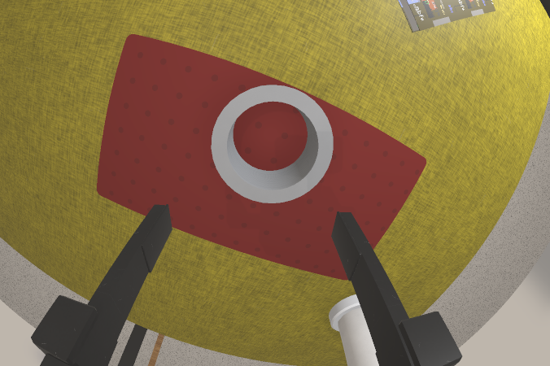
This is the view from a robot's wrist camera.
The roll of tape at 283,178: still ahead of the fingertips after they advance 6 centimeters in the direction they face?
1: Yes 2: No
1
left or right of the gripper, the roll of tape?
1: left 2: right
2
How far forward until the jaws are level with pixel 288,224?
1: 36.5 centimeters 2: 62.0 centimeters 3: 12.6 centimeters 4: 21.5 centimeters
3
What do the fingertips have to move, sideways, up/down and forward/back, to reach pixel 408,147?
1: right 17.8 centimeters, then up 1.1 centimeters, then forward 12.8 centimeters 2: left 17.8 centimeters, then up 1.1 centimeters, then forward 12.8 centimeters
1
